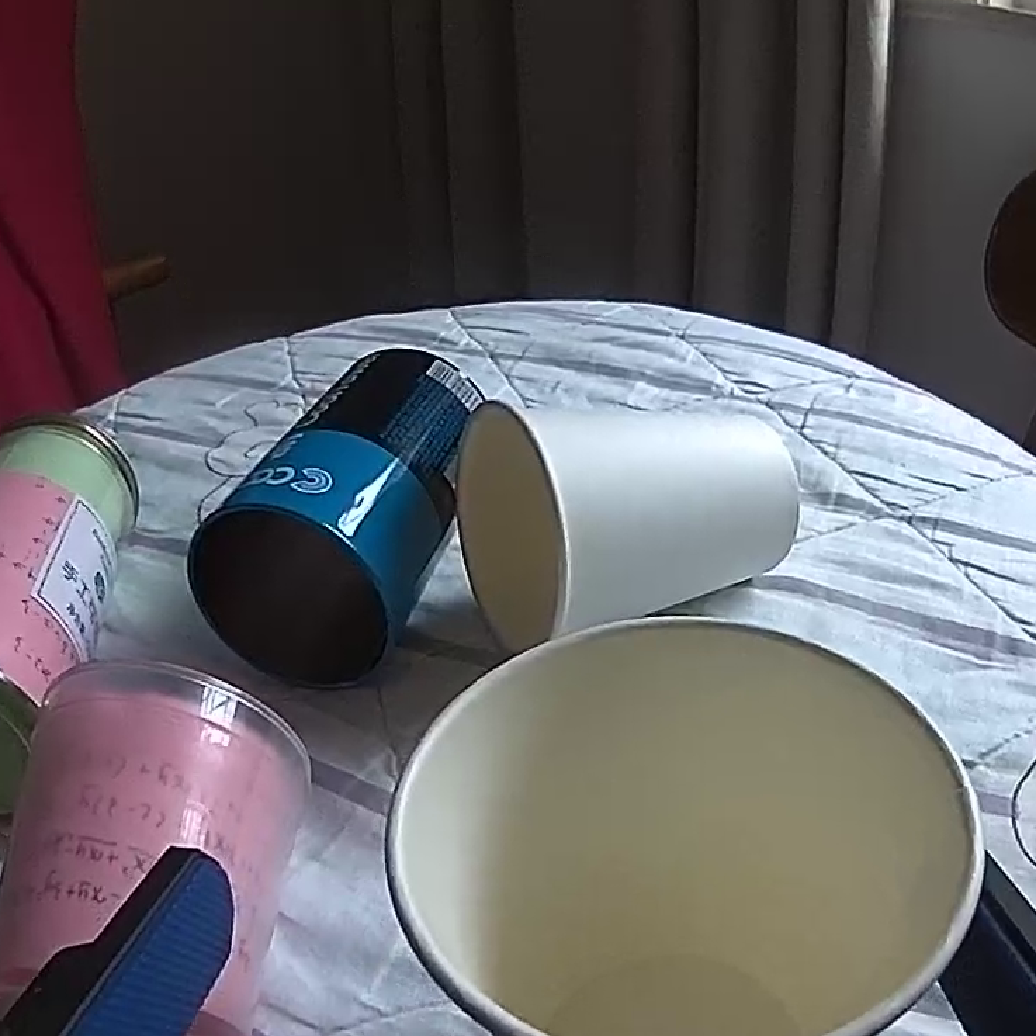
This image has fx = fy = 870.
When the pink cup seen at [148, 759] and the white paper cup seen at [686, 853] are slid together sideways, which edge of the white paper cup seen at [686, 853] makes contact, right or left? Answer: left
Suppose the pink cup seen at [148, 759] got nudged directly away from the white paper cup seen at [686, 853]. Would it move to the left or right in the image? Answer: left
